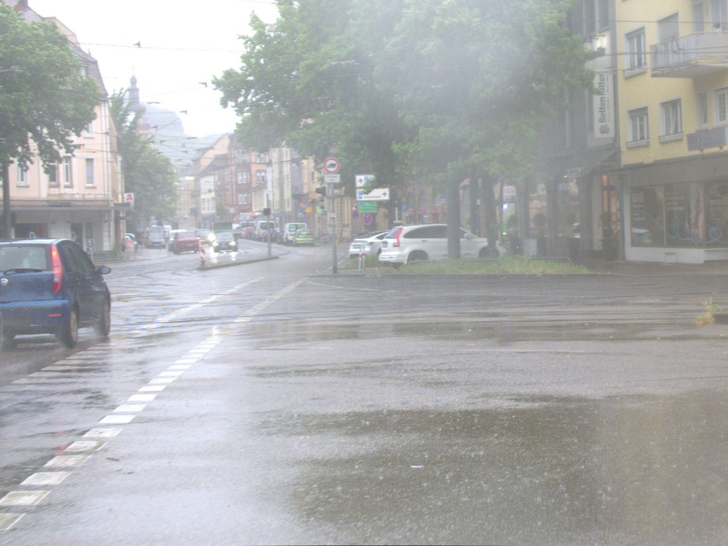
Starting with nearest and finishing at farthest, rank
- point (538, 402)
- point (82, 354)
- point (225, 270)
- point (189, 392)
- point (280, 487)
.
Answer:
point (280, 487)
point (538, 402)
point (189, 392)
point (82, 354)
point (225, 270)

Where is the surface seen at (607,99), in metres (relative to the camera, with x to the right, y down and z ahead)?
(8.95, -6.30, 57.14)

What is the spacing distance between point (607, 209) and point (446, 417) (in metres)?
49.6

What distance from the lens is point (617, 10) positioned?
59.0 m

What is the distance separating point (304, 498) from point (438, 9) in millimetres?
39301

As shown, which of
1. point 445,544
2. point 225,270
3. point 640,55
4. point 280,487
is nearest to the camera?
point 445,544

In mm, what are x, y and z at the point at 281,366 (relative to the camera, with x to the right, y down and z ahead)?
(-921, 1038, 17463)

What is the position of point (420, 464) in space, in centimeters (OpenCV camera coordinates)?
(38, 128, 1044)

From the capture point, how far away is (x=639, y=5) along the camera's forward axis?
182ft

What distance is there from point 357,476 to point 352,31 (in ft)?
164

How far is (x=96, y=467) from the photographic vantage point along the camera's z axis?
34.8ft

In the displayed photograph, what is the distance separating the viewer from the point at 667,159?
53.2m

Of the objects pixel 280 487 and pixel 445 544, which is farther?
pixel 280 487

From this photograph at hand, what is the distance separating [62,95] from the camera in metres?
79.5

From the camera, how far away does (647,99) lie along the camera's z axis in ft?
180

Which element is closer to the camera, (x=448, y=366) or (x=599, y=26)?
(x=448, y=366)

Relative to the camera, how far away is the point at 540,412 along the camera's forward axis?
13261mm

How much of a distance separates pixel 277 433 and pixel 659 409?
338 cm

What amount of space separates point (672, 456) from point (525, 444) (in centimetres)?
122

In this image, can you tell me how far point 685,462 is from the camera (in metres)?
10.4

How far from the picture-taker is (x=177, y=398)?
1446cm

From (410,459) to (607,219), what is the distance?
52.1 meters

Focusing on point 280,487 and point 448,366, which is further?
point 448,366
